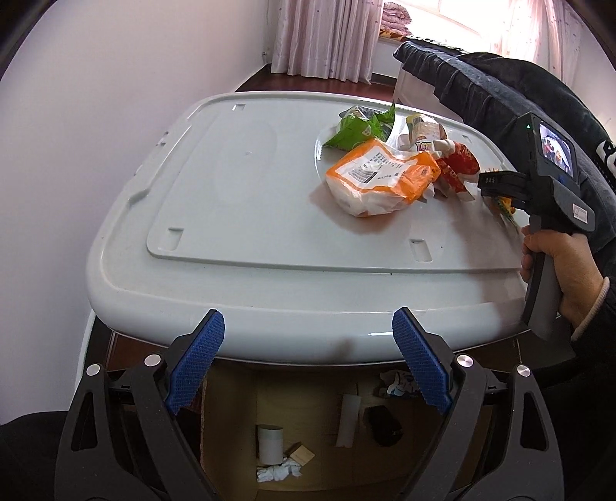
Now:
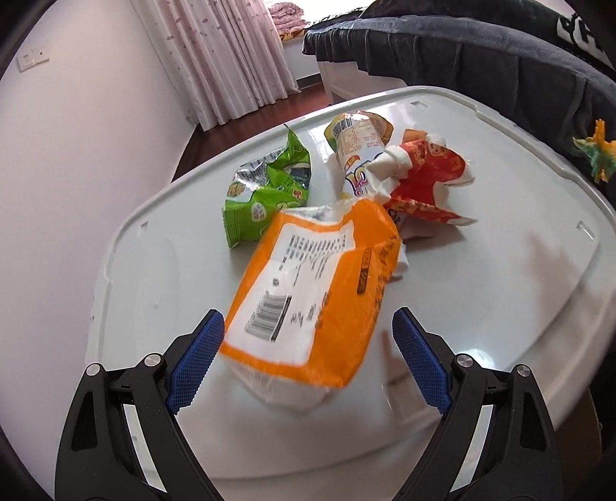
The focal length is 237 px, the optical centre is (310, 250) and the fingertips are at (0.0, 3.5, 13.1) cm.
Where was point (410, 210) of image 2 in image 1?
[444, 171]
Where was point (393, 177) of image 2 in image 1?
[442, 152]
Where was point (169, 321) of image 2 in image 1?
[260, 165]
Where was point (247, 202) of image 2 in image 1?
[363, 122]
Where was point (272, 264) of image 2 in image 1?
[364, 158]
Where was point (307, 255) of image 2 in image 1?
[385, 163]
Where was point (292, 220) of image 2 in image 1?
[380, 145]
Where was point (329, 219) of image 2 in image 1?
[399, 157]
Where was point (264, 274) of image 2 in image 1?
[359, 159]
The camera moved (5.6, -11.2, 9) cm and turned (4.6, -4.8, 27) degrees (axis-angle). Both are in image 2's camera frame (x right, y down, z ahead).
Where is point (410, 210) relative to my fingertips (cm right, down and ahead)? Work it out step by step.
In image 1: (444, 171)
Lens distortion: too large to triangulate
Estimated depth ≈ 13.8 cm
Right of the camera ≈ 6.3 cm
Down from the camera ≈ -2.5 cm
From the fingertips = (right, down, depth) - fingertips = (6.3, -2.5, 13.8) - (0.0, 3.5, 13.1) = (6.3, -6.0, 0.7) cm
If I closed now, would that point be between the fingertips? no
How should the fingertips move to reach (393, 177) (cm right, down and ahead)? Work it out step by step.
In image 1: (442, 152)
Lens distortion: too large to triangulate
Estimated depth ≈ 13.7 cm
Right of the camera ≈ 5.2 cm
Down from the camera ≈ -4.6 cm
From the fingertips = (right, down, depth) - fingertips = (5.2, -4.6, 13.7) - (0.0, 3.5, 13.1) = (5.2, -8.1, 0.6) cm
If I closed now, would that point be between the fingertips? no
